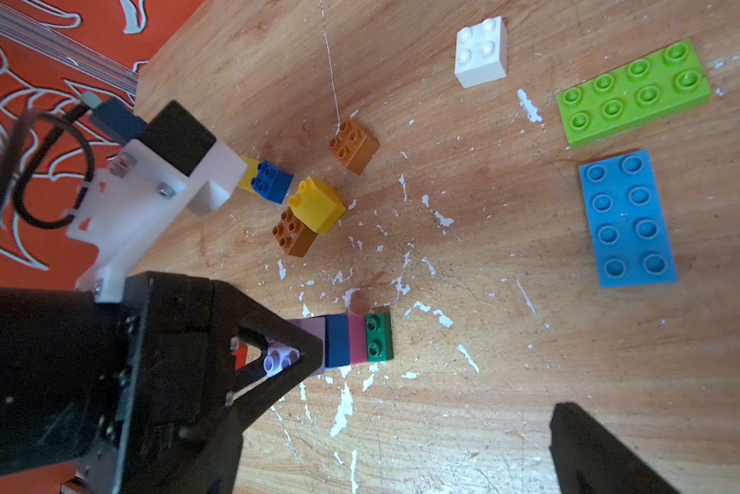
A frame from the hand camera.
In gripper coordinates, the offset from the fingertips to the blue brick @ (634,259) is 0.120 meters to the right, 0.003 meters up and 0.081 meters forward.
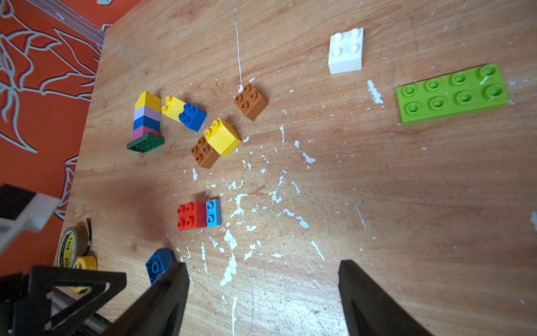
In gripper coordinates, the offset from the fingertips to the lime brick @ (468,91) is 0.160 meters to the right, 0.069 meters up and 0.093 meters forward.
